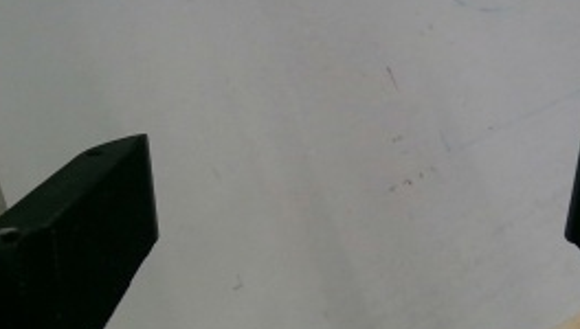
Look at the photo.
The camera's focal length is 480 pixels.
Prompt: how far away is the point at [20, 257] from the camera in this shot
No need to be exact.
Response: Approximately 6cm.

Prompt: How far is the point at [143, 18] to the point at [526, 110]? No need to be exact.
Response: Approximately 25cm.

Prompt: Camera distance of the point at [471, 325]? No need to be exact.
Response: Approximately 29cm.

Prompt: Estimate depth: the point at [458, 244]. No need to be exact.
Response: Approximately 29cm.

